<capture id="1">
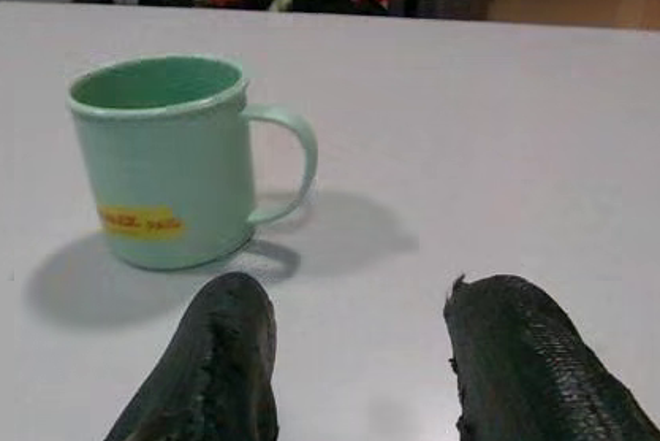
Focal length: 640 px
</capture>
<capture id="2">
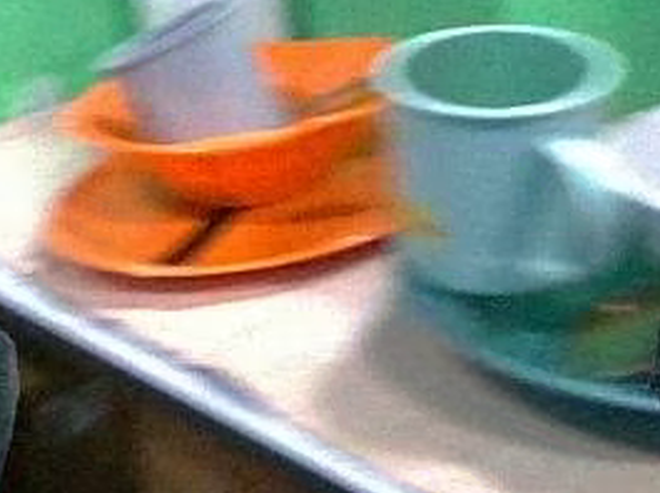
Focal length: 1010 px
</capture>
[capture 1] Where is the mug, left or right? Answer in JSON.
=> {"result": "left"}
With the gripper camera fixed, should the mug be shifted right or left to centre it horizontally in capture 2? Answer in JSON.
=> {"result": "left"}
